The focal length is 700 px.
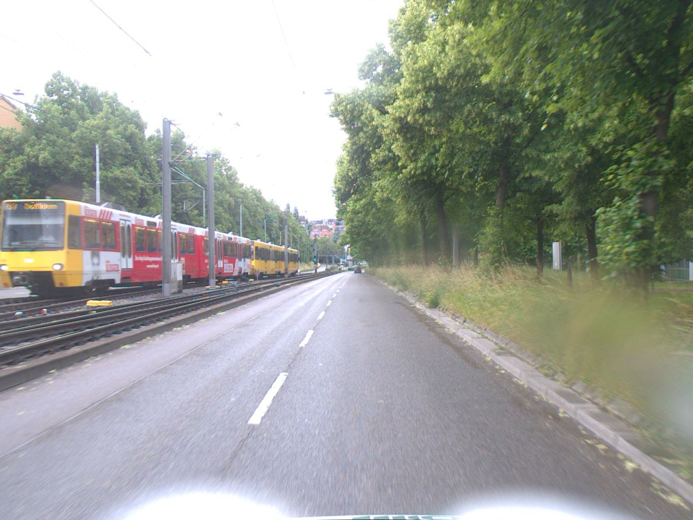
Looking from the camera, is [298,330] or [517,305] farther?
[298,330]

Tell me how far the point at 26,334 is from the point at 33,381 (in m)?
4.86

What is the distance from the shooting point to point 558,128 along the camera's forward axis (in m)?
18.3

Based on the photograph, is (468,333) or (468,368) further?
(468,333)

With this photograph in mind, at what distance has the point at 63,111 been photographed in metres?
64.4

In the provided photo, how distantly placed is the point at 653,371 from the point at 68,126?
71.0m

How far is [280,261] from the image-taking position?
7927 cm

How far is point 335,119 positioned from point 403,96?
927cm

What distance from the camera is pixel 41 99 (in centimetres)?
6300

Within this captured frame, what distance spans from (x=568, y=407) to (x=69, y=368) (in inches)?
269

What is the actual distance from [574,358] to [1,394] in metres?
6.63

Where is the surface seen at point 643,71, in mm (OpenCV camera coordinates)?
(4202, -2535, 9725)

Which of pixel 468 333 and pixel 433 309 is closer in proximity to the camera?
pixel 468 333

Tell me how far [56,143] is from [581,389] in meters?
62.3

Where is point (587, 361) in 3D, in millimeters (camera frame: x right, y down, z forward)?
(2803, 1130, 8064)

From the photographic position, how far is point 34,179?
201ft

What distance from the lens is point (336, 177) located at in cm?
3968

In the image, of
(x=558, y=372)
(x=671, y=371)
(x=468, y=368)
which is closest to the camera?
(x=671, y=371)

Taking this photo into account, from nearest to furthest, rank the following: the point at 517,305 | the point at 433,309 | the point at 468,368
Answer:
the point at 468,368
the point at 517,305
the point at 433,309

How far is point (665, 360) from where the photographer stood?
6468 millimetres

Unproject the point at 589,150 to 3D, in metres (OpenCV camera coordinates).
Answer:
(6.17, -2.66, 17.54)

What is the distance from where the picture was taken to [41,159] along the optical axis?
5961 cm

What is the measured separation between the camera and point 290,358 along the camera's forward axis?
1108 cm
